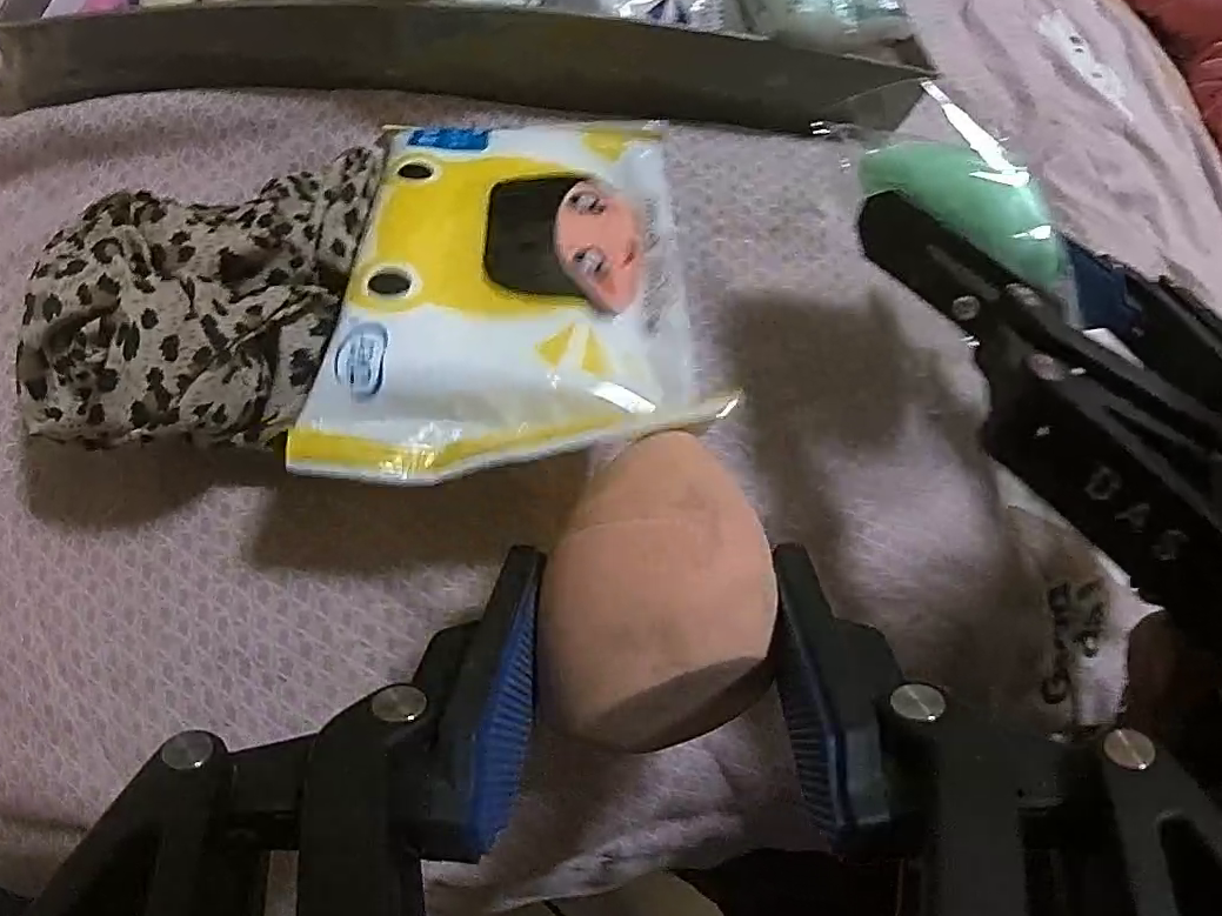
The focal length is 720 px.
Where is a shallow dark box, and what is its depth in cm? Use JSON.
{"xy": [435, 64], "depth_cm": 17.9}
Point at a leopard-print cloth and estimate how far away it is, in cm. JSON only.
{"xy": [188, 311], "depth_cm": 11.0}
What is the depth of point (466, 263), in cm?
13.7
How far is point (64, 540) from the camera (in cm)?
11.3
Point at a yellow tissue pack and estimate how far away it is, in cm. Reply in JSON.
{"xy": [518, 287], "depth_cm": 13.4}
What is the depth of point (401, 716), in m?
0.074
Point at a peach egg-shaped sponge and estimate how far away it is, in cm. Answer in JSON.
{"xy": [659, 616], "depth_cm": 9.5}
